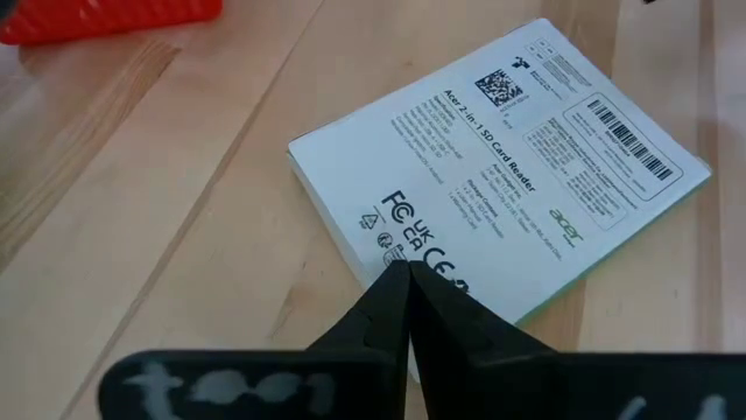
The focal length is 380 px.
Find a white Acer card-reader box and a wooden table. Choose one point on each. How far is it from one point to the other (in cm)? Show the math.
White Acer card-reader box: at (500, 175), depth ≈ 12.3 cm
Wooden table: at (175, 210), depth ≈ 11.7 cm
Difference across the image ≈ 10.4 cm
Depth difference = 12.3 − 11.7 = 0.6 cm
Total distance = √(difference across the image² + depth difference²) = √(10.4² + 0.6²) = 10.4 cm
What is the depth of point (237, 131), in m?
0.13
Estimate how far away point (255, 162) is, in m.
0.13
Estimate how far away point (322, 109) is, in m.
0.14
